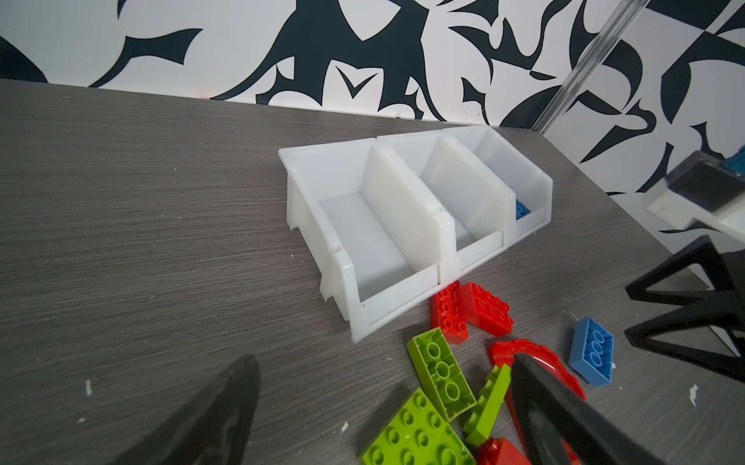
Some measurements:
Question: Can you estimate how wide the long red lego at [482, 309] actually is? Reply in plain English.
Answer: Somewhere near 3.8 cm.

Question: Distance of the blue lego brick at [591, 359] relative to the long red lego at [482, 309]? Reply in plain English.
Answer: Close to 13.4 cm.

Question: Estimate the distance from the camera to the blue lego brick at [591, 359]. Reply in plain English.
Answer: Somewhere near 28.4 cm.

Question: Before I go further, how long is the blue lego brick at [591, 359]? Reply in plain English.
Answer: around 6.8 cm

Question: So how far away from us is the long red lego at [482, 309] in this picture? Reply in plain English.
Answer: 27.4 cm, roughly.

